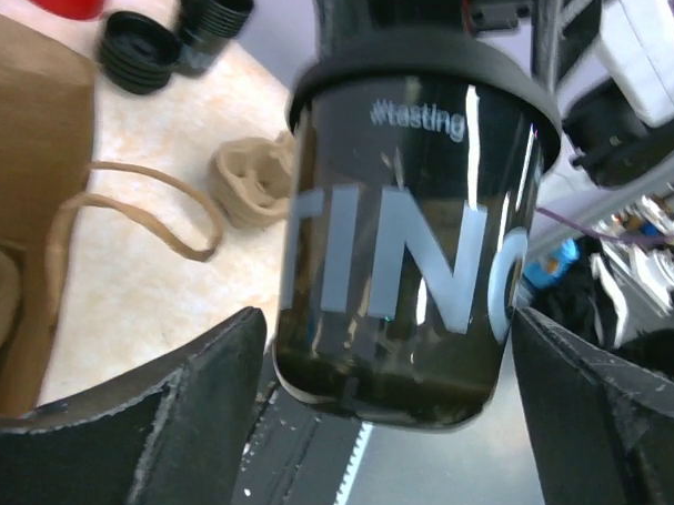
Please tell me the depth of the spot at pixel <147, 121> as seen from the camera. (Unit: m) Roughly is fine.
Roughly 0.62 m.
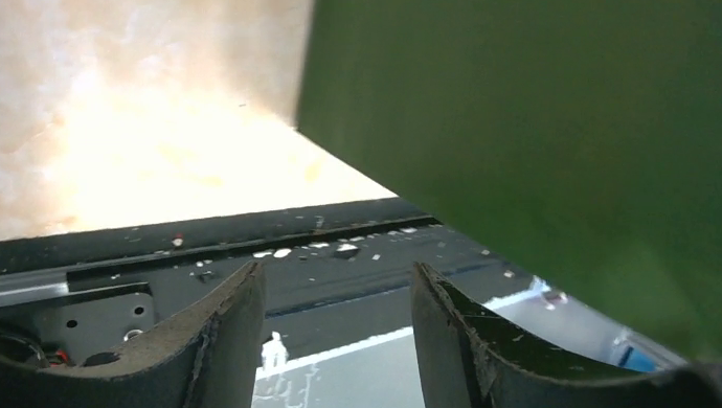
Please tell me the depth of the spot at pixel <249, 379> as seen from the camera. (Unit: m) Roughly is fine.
Roughly 0.12 m.
